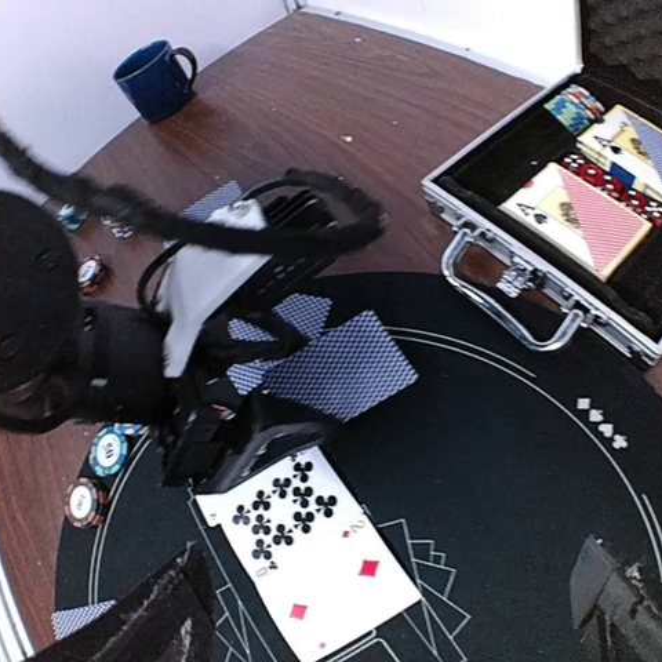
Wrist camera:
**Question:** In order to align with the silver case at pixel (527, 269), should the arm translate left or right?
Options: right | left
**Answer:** right

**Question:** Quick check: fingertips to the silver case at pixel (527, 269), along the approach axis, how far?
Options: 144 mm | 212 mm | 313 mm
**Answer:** 212 mm

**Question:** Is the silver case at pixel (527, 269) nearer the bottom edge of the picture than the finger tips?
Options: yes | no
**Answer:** no

